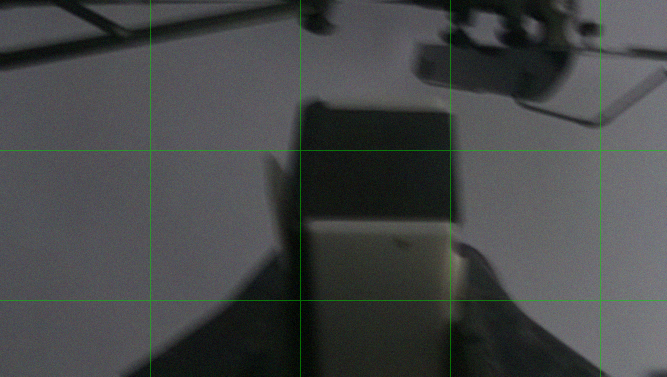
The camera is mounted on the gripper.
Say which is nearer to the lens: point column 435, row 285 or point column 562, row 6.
point column 435, row 285

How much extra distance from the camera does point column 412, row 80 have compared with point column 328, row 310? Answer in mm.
768 millimetres

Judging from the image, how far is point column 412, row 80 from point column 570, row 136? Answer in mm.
202 millimetres

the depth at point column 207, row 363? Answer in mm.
90 millimetres

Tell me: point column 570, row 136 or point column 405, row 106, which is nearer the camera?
point column 405, row 106

